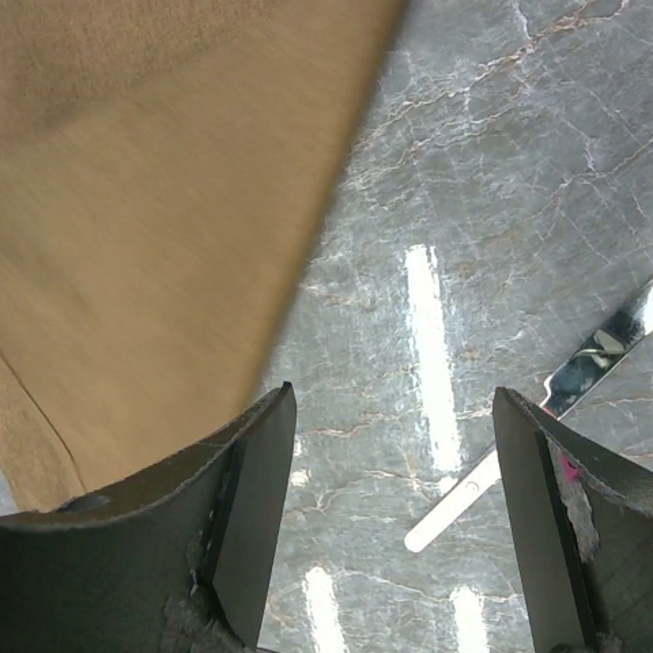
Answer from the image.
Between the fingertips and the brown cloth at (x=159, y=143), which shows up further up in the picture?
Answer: The brown cloth at (x=159, y=143)
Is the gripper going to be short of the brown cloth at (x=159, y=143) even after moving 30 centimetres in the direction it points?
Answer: No
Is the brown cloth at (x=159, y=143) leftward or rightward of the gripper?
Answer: Left
